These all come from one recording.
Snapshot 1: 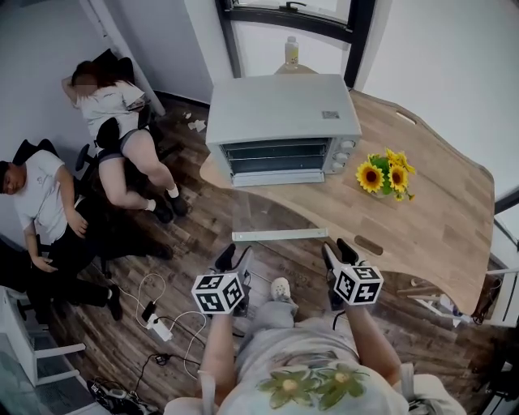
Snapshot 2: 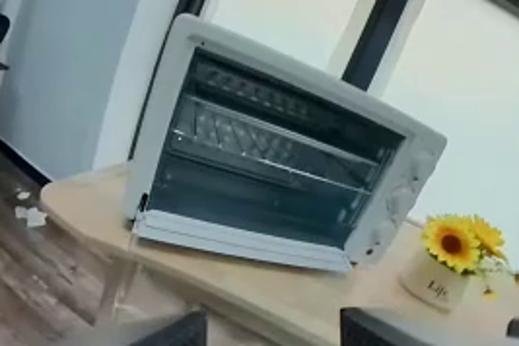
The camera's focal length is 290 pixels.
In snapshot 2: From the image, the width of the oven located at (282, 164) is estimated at 255 millimetres.
